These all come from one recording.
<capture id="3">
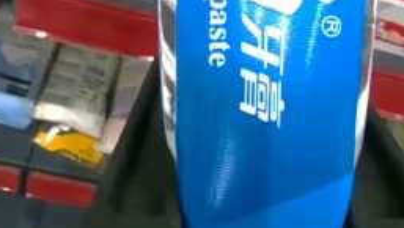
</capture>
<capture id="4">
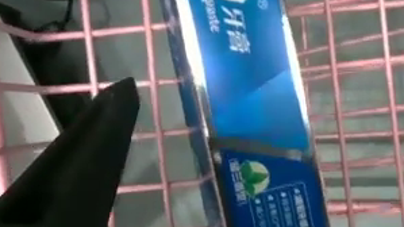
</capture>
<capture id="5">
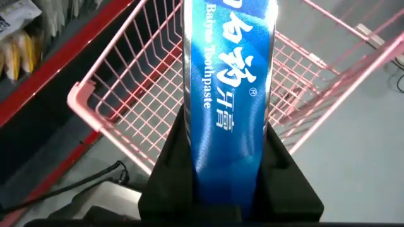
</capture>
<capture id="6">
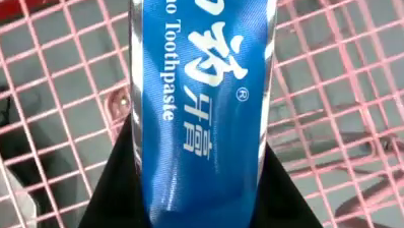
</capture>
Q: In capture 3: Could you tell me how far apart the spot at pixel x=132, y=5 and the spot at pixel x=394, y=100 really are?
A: Approx. 9.1in.
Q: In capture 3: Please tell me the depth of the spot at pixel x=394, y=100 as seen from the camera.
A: Approx. 17.2in.
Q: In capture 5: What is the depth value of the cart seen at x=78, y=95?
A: Approx. 13.1in.
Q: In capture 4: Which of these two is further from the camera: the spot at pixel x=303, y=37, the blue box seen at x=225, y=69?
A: The spot at pixel x=303, y=37.
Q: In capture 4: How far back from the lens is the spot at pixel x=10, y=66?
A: Approx. 24.4in.
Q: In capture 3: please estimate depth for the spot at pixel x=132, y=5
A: Approx. 15.1in.
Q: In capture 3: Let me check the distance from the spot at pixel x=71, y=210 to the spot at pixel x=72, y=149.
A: Approx. 15.4in.
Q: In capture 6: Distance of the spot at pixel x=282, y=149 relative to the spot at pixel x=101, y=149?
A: Approx. 17.8in.
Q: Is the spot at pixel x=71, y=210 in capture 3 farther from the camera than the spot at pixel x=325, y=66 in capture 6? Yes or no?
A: Yes.
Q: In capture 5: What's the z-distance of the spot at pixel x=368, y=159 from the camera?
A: Approx. 37.8in.
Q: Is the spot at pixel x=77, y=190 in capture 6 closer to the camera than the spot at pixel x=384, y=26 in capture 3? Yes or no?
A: No.
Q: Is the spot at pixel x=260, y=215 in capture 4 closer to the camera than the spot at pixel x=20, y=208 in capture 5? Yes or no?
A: Yes.
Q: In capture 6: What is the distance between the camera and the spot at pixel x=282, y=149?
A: Approx. 33.5in.
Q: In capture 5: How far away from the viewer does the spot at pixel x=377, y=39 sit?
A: Approx. 41.0in.
